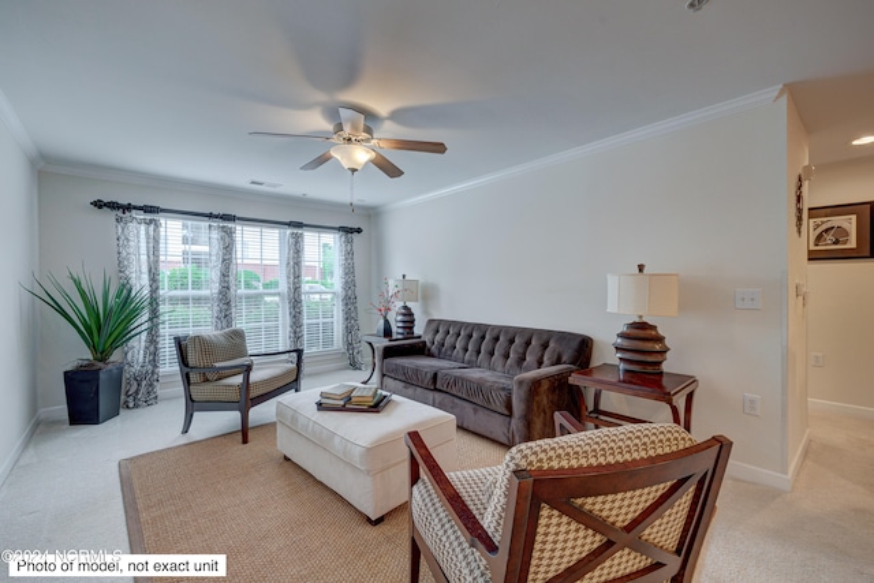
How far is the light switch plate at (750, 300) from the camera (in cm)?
244.9
